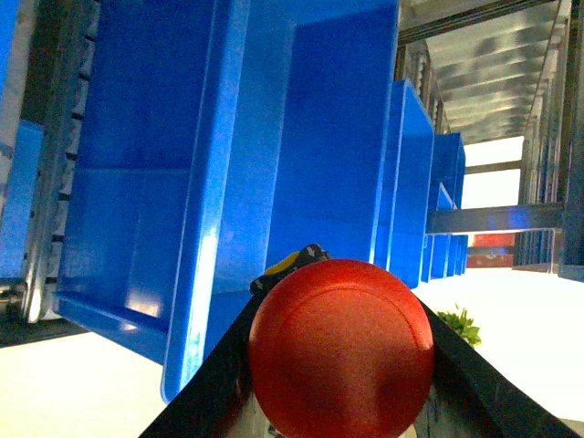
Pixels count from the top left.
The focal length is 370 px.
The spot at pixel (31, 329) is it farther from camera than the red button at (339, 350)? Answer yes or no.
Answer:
Yes
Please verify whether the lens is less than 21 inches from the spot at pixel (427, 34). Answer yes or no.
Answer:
No
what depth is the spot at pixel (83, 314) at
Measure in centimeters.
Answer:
25.8 centimeters
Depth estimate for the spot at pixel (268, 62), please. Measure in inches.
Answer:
20.3 inches
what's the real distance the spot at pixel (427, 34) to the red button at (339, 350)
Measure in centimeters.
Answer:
126.8 centimeters
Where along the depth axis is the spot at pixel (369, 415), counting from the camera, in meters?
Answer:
0.068 meters
